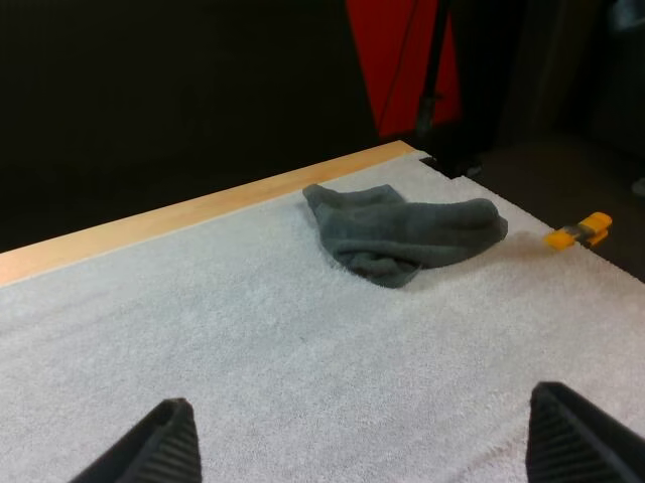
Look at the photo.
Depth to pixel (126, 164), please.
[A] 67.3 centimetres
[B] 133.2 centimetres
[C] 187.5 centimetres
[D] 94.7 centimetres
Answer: [D] 94.7 centimetres
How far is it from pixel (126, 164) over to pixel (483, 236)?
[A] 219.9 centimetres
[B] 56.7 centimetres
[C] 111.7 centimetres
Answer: [B] 56.7 centimetres
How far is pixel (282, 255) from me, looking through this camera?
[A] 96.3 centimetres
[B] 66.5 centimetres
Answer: [B] 66.5 centimetres
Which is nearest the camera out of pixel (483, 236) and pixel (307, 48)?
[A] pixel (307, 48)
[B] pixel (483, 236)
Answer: [B] pixel (483, 236)
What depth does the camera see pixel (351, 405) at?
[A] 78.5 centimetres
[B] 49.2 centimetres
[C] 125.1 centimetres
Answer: [B] 49.2 centimetres
